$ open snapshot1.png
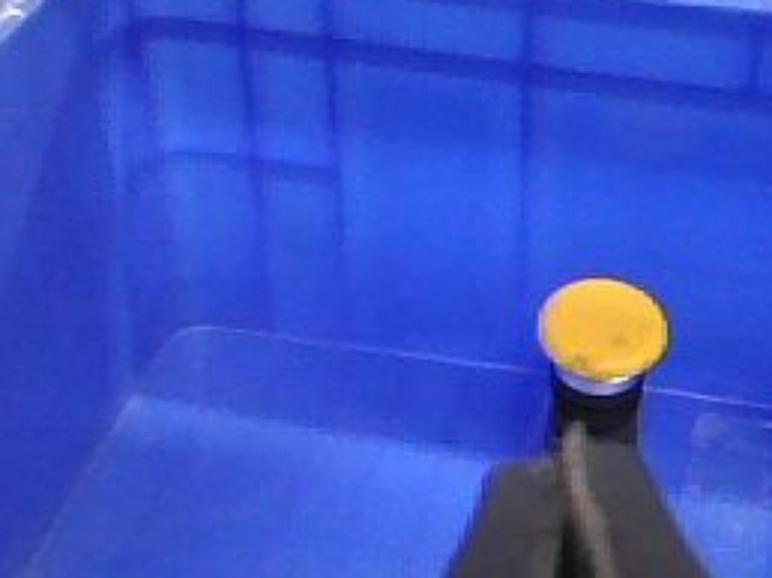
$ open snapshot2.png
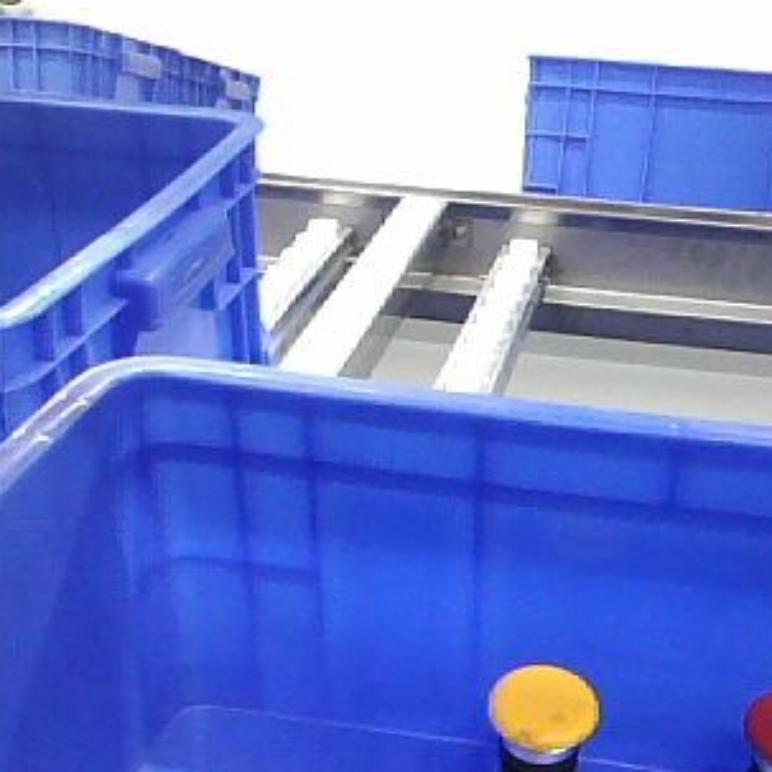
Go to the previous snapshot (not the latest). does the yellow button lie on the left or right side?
right
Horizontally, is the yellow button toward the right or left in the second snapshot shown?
right
